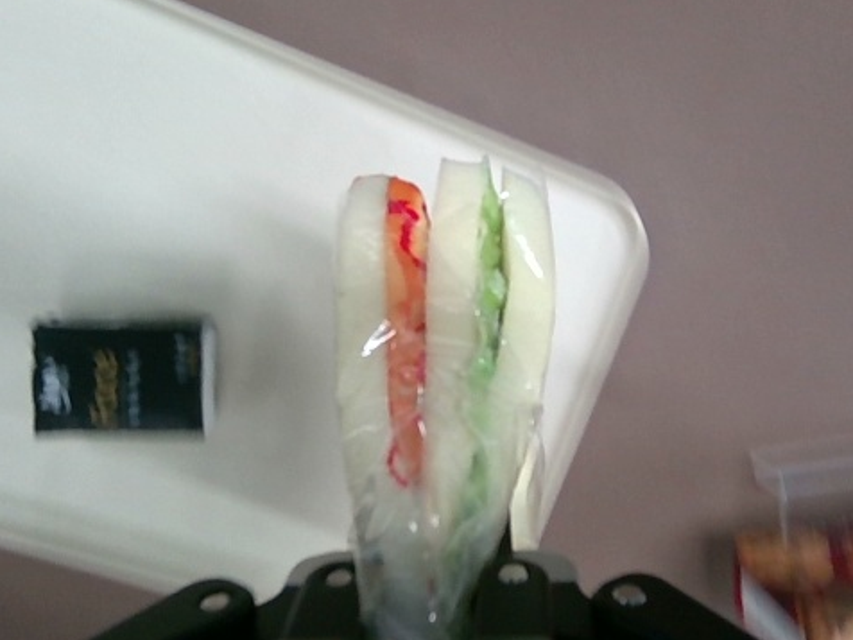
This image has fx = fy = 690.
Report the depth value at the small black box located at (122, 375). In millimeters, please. 313mm.
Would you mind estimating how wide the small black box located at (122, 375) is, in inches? 1.9in.
